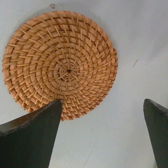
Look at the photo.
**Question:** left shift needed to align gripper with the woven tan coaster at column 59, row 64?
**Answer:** yes

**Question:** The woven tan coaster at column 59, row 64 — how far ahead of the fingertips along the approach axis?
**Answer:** 2.2 centimeters from the fingertips.

